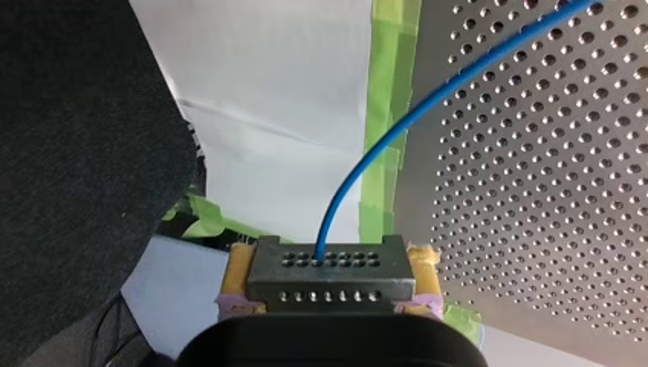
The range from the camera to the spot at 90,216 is 0.526 m.
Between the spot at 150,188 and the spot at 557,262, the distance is 0.498 m.
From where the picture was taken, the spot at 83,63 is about 0.530 m away.
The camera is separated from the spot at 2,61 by 0.466 m.
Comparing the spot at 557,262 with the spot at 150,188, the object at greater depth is the spot at 150,188.
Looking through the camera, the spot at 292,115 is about 0.507 m away.
